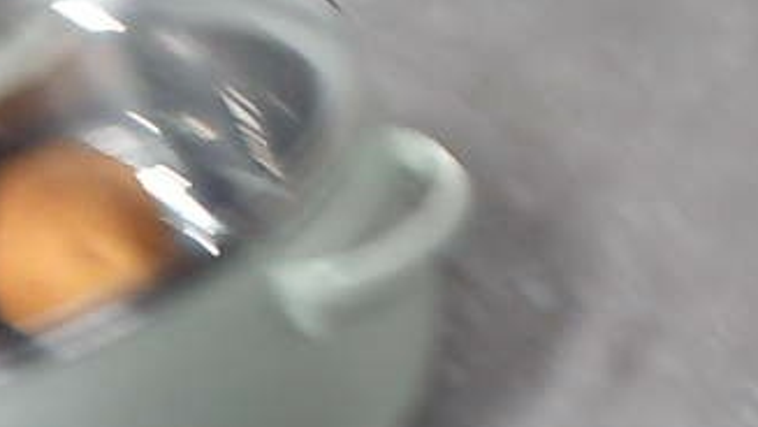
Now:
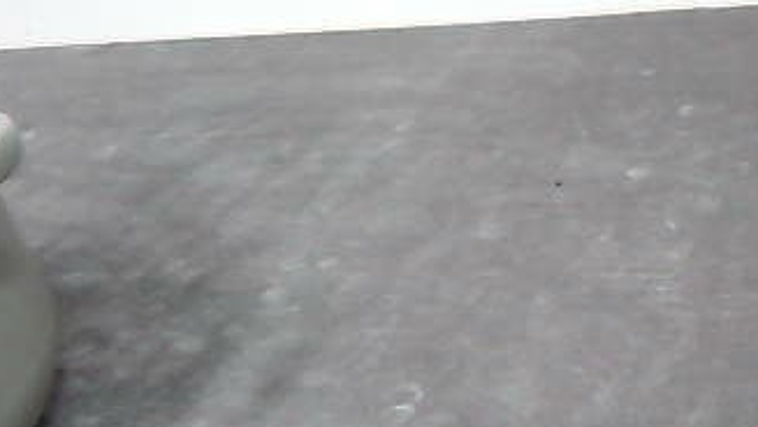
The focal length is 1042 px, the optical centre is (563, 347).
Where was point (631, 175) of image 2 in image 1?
out of view
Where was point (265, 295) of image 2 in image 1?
[608, 244]
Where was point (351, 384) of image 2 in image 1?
[698, 375]
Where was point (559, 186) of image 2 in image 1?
out of view
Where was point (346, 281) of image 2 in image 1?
[687, 239]
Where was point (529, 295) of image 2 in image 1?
out of view
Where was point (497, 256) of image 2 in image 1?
out of view
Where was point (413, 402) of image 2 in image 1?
out of view
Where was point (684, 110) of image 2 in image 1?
out of view
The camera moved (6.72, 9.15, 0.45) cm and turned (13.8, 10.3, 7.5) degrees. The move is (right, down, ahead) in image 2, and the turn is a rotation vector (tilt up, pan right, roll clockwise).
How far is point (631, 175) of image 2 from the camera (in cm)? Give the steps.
Same point in image 1: out of view, so can't triangulate
Depth ≈ 51.6 cm
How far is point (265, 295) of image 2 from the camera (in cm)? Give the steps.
Same point in image 1: (608, 244)
Lens distortion: small
Without the rotation = (608, 244) rotated by (-13.8, -10.3, -7.5) degrees = (422, 504)
Disparity in y = 504 − 295 = 209 px
Pixels from centre = 504 − 347 = 157 px
Depth = (focal length × move down − pixels from centre × move ahead) ÷ disparity = (1042 × 9.15 − 157 × 0.45) ÷ 209 = (9534.3 − 70.65) ÷ 209 = 9463.65 ÷ 209 = 45.3 cm
